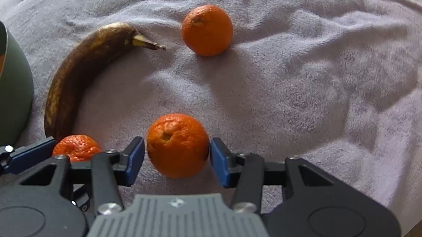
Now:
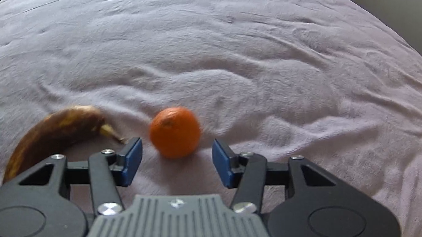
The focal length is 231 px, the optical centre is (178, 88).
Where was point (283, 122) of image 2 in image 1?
[312, 15]
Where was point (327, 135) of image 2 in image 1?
[357, 28]
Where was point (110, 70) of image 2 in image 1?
out of view
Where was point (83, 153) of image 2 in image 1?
[120, 69]
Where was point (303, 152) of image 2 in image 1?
[336, 43]
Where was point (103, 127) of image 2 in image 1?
[136, 38]
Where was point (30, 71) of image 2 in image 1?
[53, 13]
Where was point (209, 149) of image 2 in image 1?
[243, 43]
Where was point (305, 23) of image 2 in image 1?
out of view
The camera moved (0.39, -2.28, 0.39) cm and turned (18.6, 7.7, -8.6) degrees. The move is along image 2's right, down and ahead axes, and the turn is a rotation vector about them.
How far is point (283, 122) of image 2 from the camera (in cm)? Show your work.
Match in image 1: (312, 15)
Lens distortion: too large to triangulate
Depth by eye ≈ 22.7 cm
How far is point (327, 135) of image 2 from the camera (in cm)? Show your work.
Match in image 1: (357, 28)
Lens distortion: too large to triangulate
Depth by eye ≈ 20.4 cm
